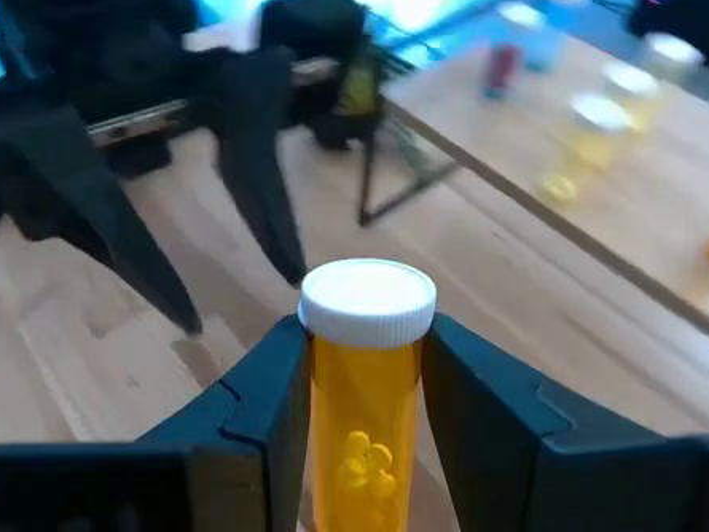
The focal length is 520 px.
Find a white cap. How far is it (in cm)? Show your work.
Pixel: (367, 303)
Opposite edges: (301, 295), (434, 310)
Apparent size = sqrt((434 - 301)^2 + (310 - 295)^2) = 134 px
Actual size ≈ 2.5 cm
Distance from the camera = focal length * actual size / apparent size = 520 * 2.5 / 134 = 9.7 cm
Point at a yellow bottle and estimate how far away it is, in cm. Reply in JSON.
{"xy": [596, 125], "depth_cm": 26.9}
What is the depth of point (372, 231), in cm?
49.2
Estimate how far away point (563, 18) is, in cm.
37.8
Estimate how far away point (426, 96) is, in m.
0.384
